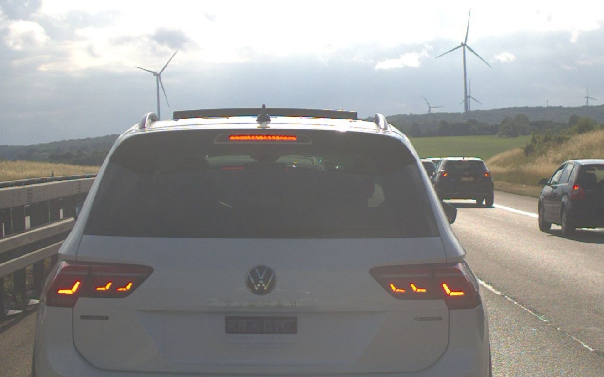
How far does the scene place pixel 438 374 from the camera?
18.4 ft

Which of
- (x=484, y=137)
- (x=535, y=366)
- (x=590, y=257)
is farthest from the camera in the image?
(x=590, y=257)

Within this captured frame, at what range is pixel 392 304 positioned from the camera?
560 cm

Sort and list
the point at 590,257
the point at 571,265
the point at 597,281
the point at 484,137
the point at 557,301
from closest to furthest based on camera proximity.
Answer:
the point at 484,137 < the point at 557,301 < the point at 597,281 < the point at 571,265 < the point at 590,257

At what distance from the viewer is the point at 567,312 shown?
1493 centimetres

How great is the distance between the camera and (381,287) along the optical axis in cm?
558

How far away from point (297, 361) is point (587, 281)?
1328 cm

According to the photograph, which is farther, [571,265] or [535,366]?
[571,265]

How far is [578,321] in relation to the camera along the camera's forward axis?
14.0 m

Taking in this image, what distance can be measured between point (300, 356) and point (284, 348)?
0.08 m

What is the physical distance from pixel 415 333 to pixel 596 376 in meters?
5.27

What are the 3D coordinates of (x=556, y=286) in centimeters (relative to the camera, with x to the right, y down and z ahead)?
(289, 110, 1778)

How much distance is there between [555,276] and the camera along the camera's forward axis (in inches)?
757

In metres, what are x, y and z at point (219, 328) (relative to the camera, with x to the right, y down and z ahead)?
(-0.30, 0.50, 5.59)

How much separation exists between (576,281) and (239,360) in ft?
43.6

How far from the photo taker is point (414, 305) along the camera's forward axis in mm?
5615

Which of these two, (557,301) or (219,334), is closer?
(219,334)

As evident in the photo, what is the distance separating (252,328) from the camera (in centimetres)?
569

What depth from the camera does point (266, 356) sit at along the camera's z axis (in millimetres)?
5563

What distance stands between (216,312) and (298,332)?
1.36 feet

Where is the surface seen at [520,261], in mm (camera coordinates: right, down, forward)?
(3037, 1011, 21813)

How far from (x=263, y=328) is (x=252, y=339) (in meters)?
0.21

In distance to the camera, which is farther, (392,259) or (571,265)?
(571,265)
